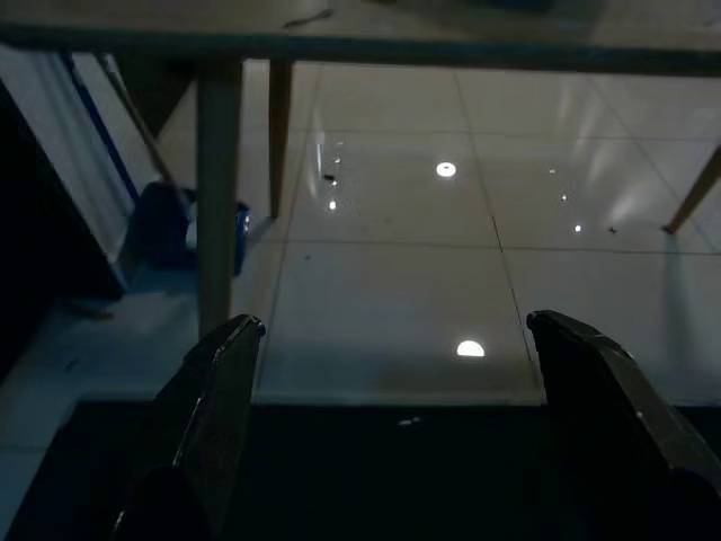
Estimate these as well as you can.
> Can you see whether the point at (290,197) or the point at (530,60) is farther from the camera?
the point at (290,197)
> The point at (227,73) — depth? (in centimeters) Round it.
44 centimetres
> Estimate the distance from the camera to the point at (512,242). (in centimeters) Round it.
116 centimetres
> Of the point at (83,391) and the point at (212,383), which sits deeper in the scene?
the point at (83,391)
> Estimate depth: the point at (633,50). (in centimeters) Round it.
31 centimetres
